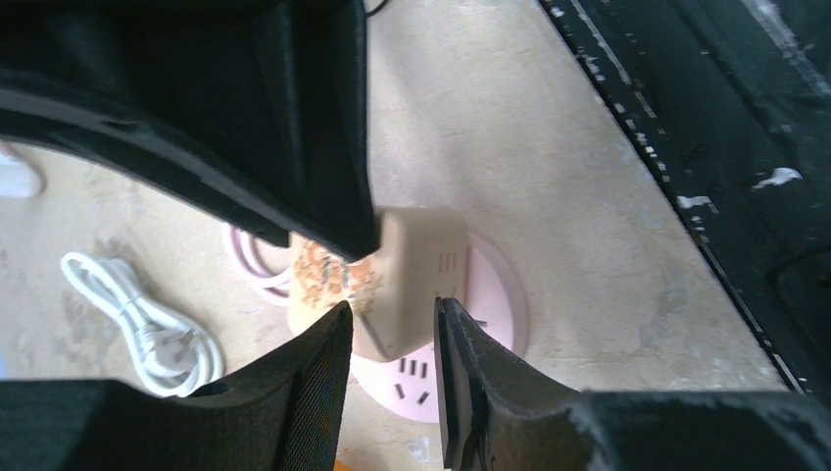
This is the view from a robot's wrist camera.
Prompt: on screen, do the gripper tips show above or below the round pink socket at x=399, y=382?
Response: Above

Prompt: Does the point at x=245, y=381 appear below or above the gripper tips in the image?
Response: Below

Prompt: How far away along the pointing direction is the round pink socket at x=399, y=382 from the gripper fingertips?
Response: 10 mm

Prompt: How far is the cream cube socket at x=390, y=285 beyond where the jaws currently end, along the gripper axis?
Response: 7 mm

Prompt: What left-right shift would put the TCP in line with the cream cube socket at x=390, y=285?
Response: Left 3 mm

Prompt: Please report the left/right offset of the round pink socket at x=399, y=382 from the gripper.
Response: Left 4 mm

